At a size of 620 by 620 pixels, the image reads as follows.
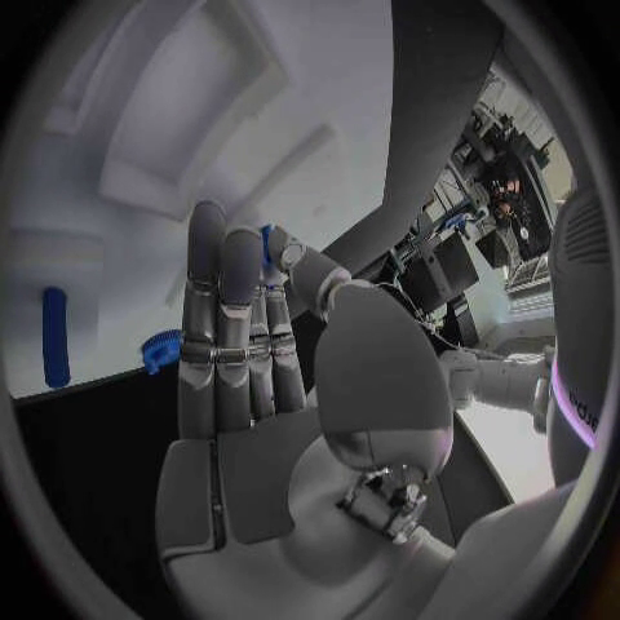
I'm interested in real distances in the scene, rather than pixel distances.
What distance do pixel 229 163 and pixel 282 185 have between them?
39mm

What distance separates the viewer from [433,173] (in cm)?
20.7

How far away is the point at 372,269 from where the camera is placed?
1.34 meters

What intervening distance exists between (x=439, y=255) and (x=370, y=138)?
3.893 feet

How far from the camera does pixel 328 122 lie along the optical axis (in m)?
0.08

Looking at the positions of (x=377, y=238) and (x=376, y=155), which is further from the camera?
(x=377, y=238)

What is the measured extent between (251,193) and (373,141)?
0.10m

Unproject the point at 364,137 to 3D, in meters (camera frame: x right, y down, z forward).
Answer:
(0.044, -0.101, 0.099)

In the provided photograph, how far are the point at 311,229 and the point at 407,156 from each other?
130mm

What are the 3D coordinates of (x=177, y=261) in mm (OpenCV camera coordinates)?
(-91, -27, 103)

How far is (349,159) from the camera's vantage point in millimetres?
113

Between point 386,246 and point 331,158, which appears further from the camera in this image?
point 386,246

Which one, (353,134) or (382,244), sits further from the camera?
(382,244)

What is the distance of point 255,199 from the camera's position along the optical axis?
0.10 metres

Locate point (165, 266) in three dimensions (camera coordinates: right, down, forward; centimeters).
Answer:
(-9.8, -2.4, 9.8)

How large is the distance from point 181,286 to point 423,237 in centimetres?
124.6

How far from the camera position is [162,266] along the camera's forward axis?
3.75 inches

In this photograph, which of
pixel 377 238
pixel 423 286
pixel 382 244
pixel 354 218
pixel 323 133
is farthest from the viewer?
pixel 423 286

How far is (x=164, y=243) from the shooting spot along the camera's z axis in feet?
0.27

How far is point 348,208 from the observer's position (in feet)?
0.59

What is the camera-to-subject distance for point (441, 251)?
36.27 inches

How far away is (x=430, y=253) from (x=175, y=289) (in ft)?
4.16

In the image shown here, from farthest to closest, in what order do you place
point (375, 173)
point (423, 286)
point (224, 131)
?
1. point (423, 286)
2. point (375, 173)
3. point (224, 131)
